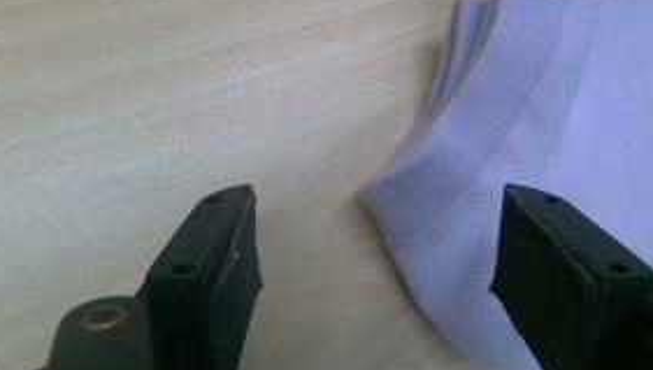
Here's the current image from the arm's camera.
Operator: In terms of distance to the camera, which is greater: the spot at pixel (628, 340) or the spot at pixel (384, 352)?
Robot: The spot at pixel (384, 352)
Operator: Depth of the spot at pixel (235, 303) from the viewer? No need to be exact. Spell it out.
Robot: Eight centimetres
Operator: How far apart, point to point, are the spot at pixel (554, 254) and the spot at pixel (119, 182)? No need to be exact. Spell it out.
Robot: Nine centimetres
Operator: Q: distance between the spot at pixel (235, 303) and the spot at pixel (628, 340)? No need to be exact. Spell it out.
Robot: Six centimetres
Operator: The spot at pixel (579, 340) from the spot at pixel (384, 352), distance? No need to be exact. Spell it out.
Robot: Six centimetres
